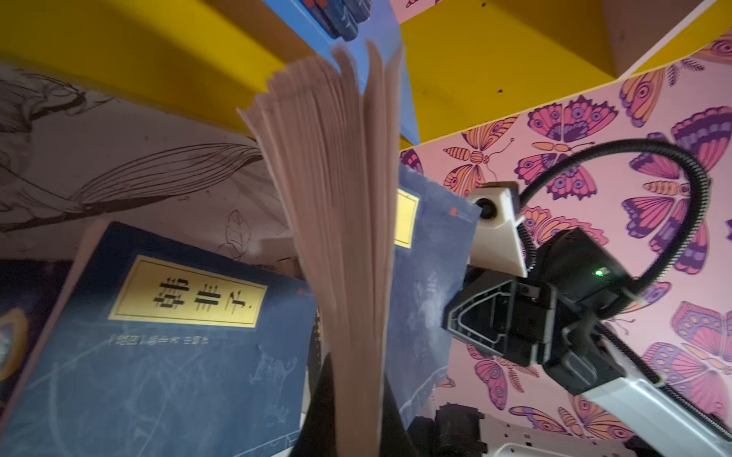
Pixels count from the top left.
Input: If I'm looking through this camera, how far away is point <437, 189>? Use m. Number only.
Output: 0.200
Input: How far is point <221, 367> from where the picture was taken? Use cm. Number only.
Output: 17.1
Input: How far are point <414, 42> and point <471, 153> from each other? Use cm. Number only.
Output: 37.6
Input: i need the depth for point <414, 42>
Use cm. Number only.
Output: 44.3
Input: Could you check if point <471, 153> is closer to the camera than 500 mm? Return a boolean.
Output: false
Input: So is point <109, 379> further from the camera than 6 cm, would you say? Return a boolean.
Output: true
